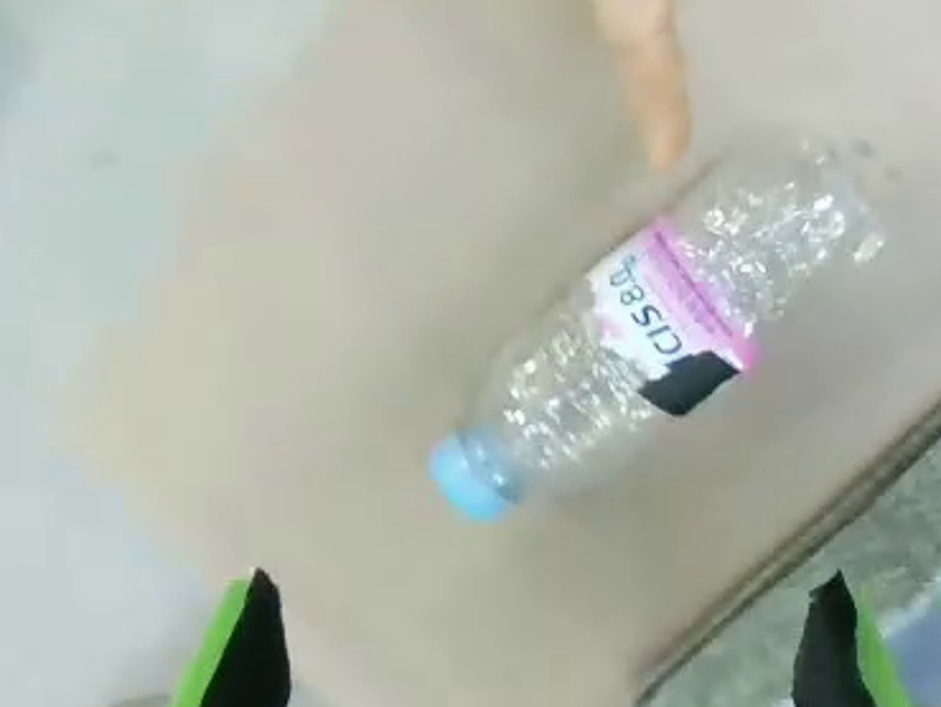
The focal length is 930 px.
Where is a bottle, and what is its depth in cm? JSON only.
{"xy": [659, 319], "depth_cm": 26.9}
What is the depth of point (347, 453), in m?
0.363
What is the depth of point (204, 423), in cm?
37.6
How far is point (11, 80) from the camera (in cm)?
136.4
